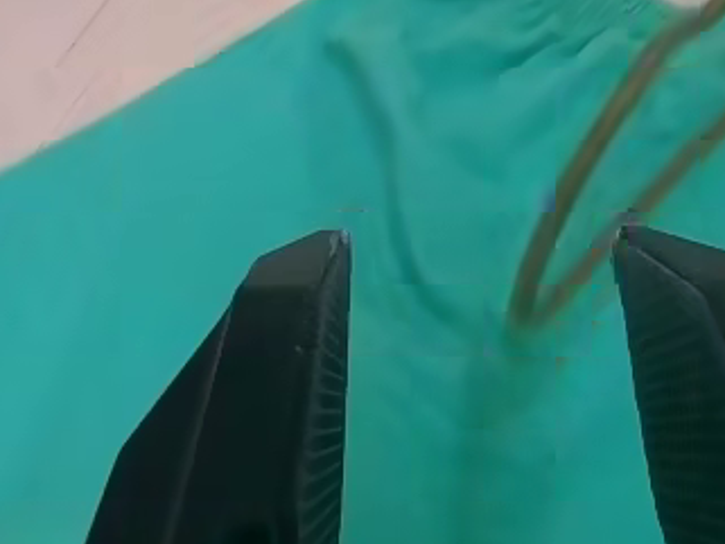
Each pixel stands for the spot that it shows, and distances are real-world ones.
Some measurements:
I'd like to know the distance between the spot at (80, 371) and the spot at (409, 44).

14.5 cm.

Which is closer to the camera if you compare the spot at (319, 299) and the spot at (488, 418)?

The spot at (319, 299).

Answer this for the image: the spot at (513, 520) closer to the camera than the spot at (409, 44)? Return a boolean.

True

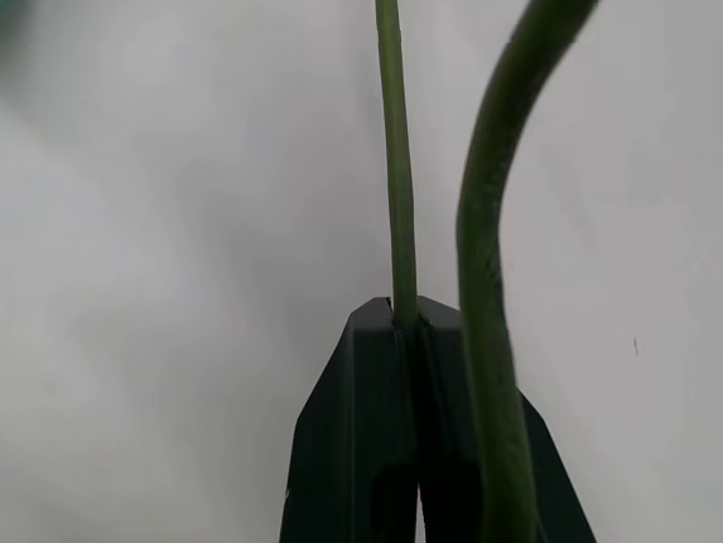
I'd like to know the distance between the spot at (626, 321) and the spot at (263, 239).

13.0 cm.

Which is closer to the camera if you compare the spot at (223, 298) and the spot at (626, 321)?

The spot at (223, 298).

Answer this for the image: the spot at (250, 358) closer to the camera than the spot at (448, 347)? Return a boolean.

False

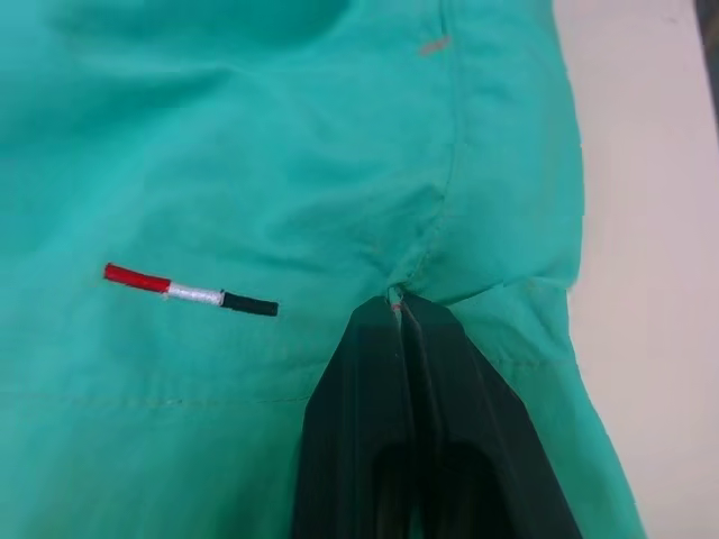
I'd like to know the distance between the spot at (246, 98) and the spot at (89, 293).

6.2 cm.

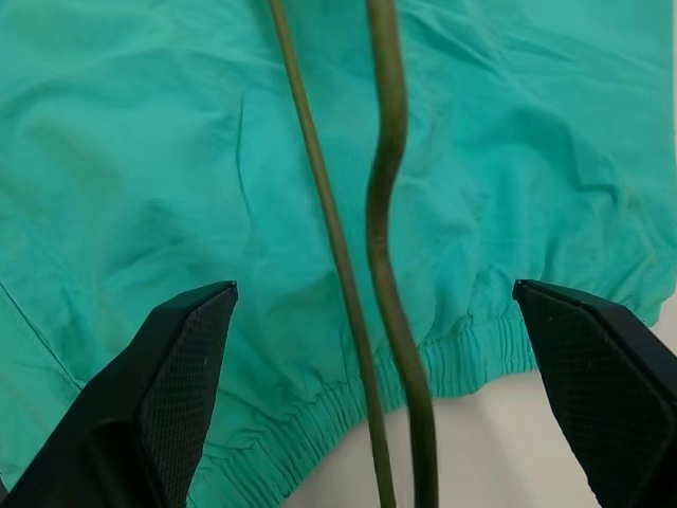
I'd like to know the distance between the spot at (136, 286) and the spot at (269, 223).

4.7 cm.

